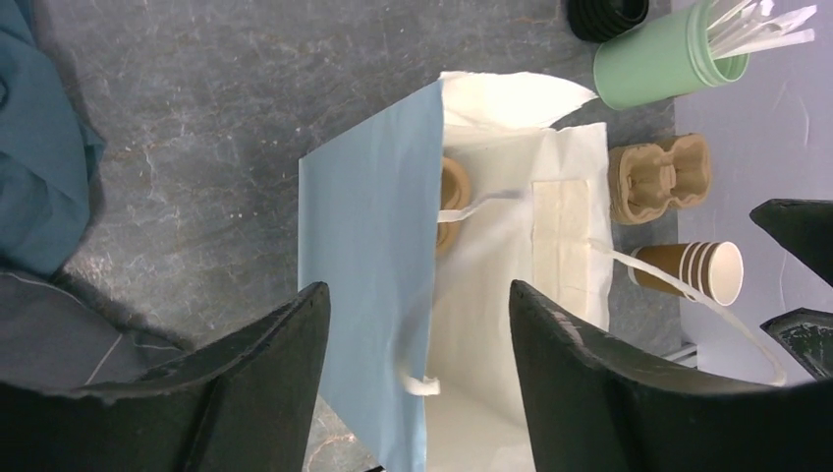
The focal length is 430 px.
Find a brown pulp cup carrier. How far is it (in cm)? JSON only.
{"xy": [660, 172], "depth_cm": 59.4}
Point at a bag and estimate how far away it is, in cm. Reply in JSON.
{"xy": [504, 122], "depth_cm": 24.7}
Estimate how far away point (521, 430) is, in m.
0.283
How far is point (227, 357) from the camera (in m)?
0.083
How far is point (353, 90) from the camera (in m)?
0.444
